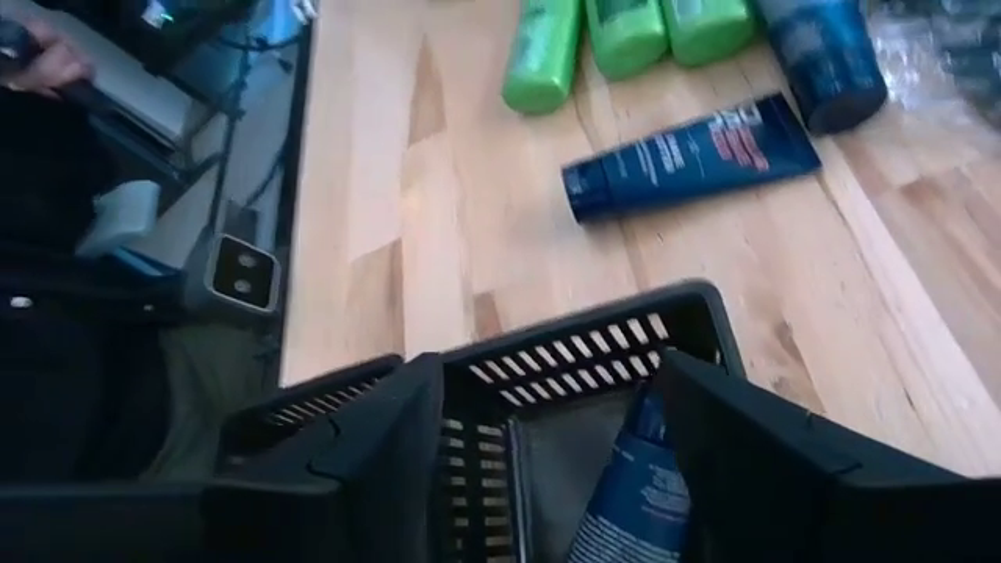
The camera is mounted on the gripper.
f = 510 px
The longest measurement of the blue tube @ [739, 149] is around 10.1cm.
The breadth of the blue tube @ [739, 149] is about 3.3cm.
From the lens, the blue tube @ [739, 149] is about 21.2cm away.
